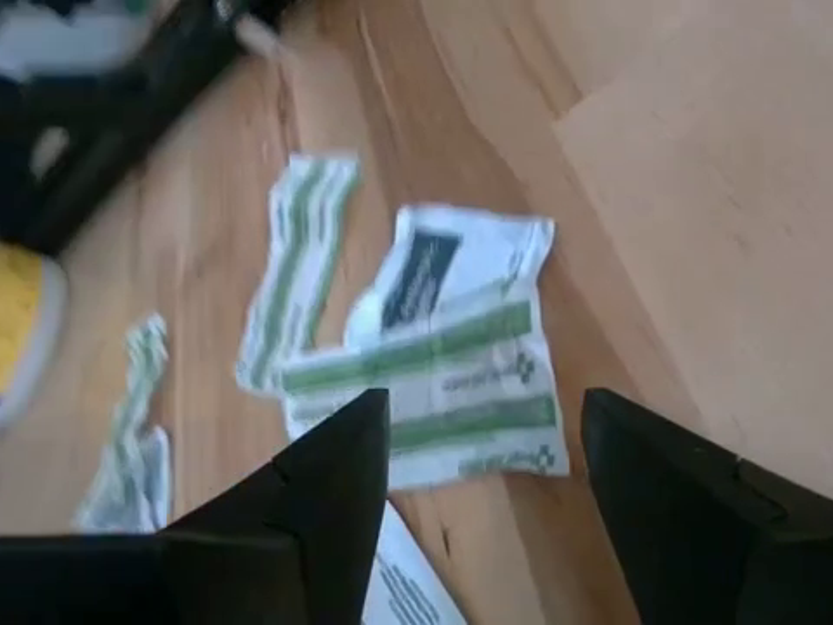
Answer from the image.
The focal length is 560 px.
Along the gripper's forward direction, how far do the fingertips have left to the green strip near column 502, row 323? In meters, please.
roughly 0.026 m
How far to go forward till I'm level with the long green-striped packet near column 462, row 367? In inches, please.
roughly 1.0 in
